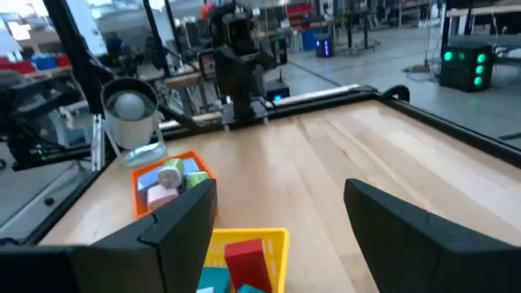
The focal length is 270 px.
Would the gripper still be short of the red block at 245,260 after advancing 4 centimetres in the direction it points?
=> Yes.
To grab the red block at 245,260, do I steer left or right?
=> Left.
From the gripper's perspective, how far above or below its aim is the red block at 245,260? Give it in cm.
=> 11.6 centimetres down.
